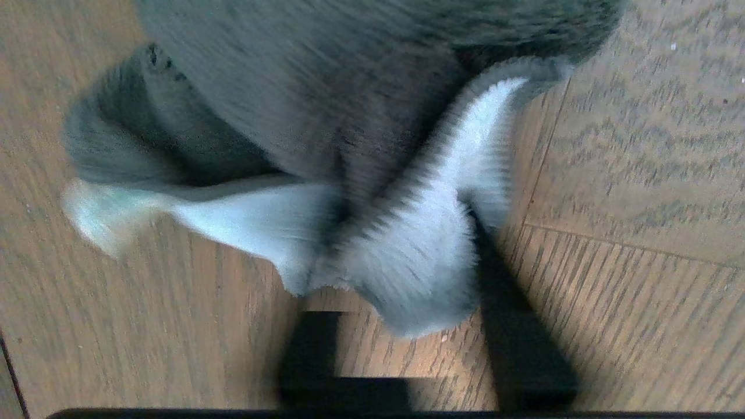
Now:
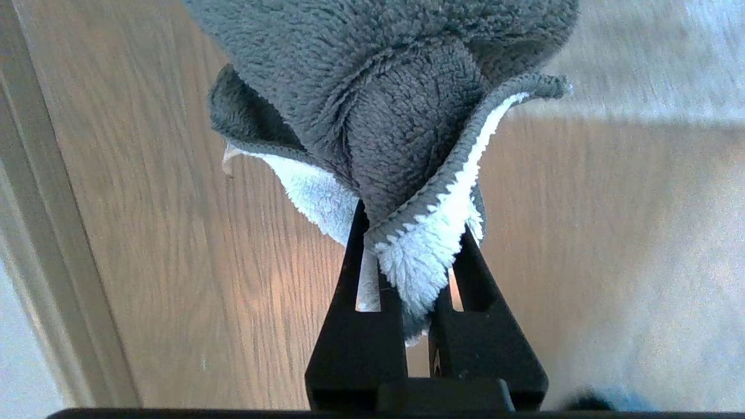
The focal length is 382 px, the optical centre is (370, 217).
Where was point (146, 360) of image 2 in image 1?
out of view
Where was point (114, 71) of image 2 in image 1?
[47, 198]
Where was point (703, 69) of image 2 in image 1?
out of view
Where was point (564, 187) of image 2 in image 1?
out of view
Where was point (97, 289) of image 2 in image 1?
out of view
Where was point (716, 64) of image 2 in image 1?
out of view
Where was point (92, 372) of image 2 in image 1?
out of view
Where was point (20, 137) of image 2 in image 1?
out of view
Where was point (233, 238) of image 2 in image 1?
out of view
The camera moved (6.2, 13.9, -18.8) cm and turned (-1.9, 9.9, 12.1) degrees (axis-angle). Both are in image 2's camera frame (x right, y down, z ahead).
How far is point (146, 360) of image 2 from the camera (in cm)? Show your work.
Same point in image 1: out of view, so can't triangulate
Estimated depth ~ 45.8 cm
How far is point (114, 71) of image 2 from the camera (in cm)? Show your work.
Same point in image 1: (47, 198)
Lens distortion: small
Corrected for the turn = (47, 198) rotated by (1.9, -9.9, -12.1) degrees = (-84, 269)
Parallax in x = -84 - 114 = -198 px
Pixels from centre = -84 - 370 = -454 px
Depth = (focal length * move right - pixels from centre * move ahead) / parallax = (382 * 6.2 - (-454) * (-18.8)) / (-198) = (2368.4 - 8535.2) / (-198) = -6166.8 / (-198) = 31.1 cm
